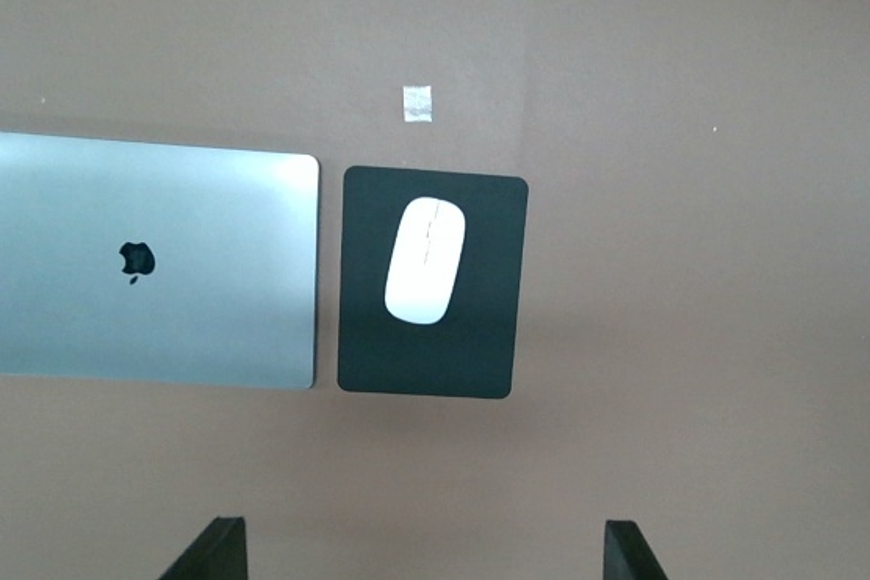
(1) To make the white mouse's bounding box enclose the closed silver laptop as well, do you extend it on the right or left side?
[a] right [b] left
Solution: [b] left
(2) The arm nudges the white mouse directly toward the closed silver laptop. In which image direction does the white mouse move, right or left?
[a] right [b] left
Solution: [b] left
